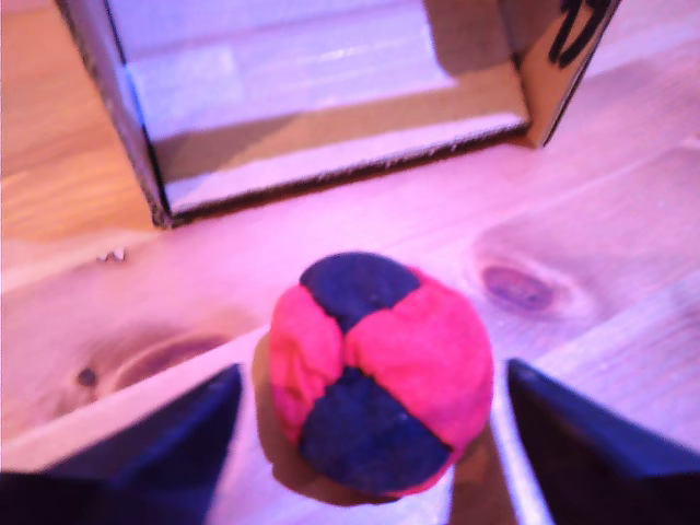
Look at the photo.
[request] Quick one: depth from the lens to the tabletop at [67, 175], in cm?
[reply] The estimated depth of the tabletop at [67, 175] from the camera is 18.2 centimetres.
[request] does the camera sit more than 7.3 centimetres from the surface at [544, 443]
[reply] yes
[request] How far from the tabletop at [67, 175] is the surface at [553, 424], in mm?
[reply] The distance separating the surface at [553, 424] and the tabletop at [67, 175] is roughly 179 millimetres.
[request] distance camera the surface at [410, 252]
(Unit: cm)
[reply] The surface at [410, 252] lies at roughly 16.9 centimetres from the camera.
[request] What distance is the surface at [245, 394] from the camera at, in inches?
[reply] In camera coordinates, the surface at [245, 394] has a depth of 5.6 inches.
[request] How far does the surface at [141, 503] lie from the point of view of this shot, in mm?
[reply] The z-distance from the camera to the surface at [141, 503] is 83 millimetres.
